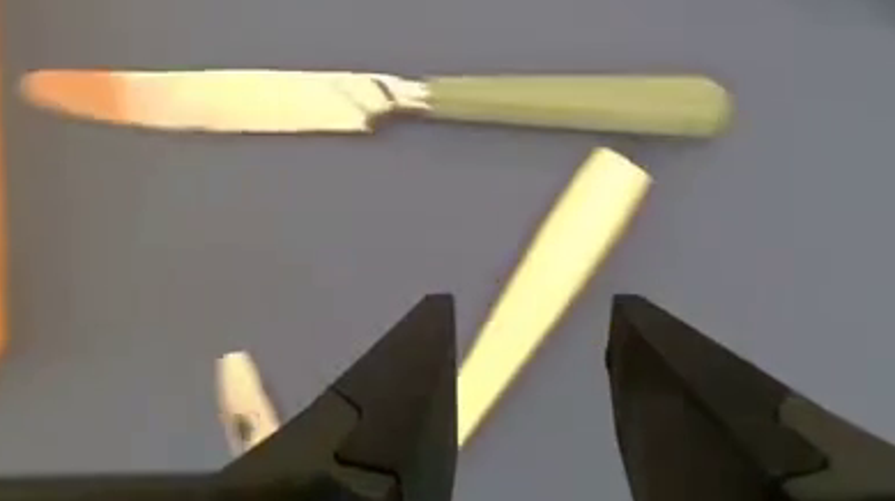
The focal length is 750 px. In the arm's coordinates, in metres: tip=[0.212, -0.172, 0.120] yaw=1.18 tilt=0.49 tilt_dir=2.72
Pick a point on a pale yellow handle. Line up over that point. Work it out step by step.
Pale yellow handle: pixel (548, 288)
Spot straight below the gripper: (486, 327)
Gap right in the image ≈ 0.019 m
Gap up in the image ≈ 0.012 m
Image right, in the arm's axes = (cos(yaw), sin(yaw)) = (cos(1.18), sin(1.18)) = (0.381, 0.925)
Image up, in the arm's axes = (-sin(yaw), cos(yaw)) = (-0.925, 0.381)
Move = gap right · image right + gap up · image up = 0.019 · (0.381, 0.925) + 0.012 · (-0.925, 0.381) = (-0.004, 0.022) m
Target = tip + move = (0.212, -0.172) + (-0.004, 0.022) = (0.208, -0.150) m
Length of the move = √((-0.004)² + 0.022²) = 0.022 m
Lined up before moving (within 0.02 m)? 0.022 ≥ 0.02, so no
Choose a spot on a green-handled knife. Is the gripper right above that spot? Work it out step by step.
Green-handled knife: pixel (394, 99)
Spot straight below the gripper: (486, 327)
Gap right in the image ≈ -0.029 m
Gap up in the image ≈ 0.071 m
Image right, in the arm's axes = (cos(yaw), sin(yaw)) = (cos(1.18), sin(1.18)) = (0.381, 0.925)
Image up, in the arm's axes = (-sin(yaw), cos(yaw)) = (-0.925, 0.381)
Move = gap right · image right + gap up · image up = -0.029 · (0.381, 0.925) + 0.071 · (-0.925, 0.381) = (-0.077, 0.000) m
Target = tip + move = (0.212, -0.172) + (-0.077, 0.000) = (0.135, -0.172) m
Length of the move = √((-0.077)² + 0.000²) = 0.077 m
Lined up (within 0.02 m)? 0.077 ≥ 0.02, so no
